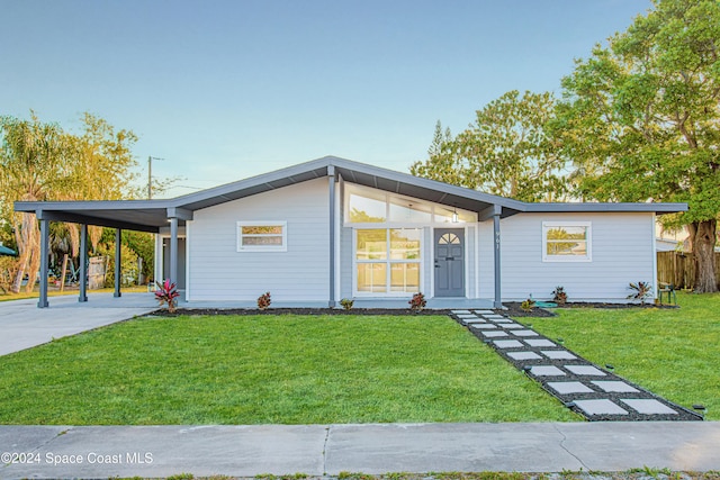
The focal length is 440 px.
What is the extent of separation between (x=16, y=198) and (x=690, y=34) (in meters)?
22.8

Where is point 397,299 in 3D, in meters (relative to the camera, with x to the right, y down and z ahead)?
(0.93, 1.47, 10.91)

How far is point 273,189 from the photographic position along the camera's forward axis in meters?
10.7

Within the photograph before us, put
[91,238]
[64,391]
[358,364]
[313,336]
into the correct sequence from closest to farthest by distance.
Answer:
1. [64,391]
2. [358,364]
3. [313,336]
4. [91,238]

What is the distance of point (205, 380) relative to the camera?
423cm

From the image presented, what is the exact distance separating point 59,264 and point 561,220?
22.5m

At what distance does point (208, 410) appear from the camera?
3.35 meters

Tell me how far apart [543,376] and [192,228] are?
29.2 feet

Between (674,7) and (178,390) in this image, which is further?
(674,7)

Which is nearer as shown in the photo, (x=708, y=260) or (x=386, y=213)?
(x=386, y=213)

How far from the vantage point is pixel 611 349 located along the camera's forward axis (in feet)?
18.4

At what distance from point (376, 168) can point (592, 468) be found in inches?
294

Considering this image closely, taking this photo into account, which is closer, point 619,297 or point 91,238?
point 619,297

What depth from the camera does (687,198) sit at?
1376 cm

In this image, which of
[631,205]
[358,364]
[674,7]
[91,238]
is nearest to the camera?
[358,364]

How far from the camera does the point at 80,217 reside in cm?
1083

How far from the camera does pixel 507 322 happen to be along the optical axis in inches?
302

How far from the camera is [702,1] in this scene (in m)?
13.5

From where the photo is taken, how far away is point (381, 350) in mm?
5547

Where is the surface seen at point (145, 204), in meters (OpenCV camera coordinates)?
(-4.62, -0.78, 9.55)

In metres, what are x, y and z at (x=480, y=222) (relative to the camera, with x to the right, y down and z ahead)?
(2.98, -0.44, 10.91)

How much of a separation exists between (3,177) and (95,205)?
8658 millimetres

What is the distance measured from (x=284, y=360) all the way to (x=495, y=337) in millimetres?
3068
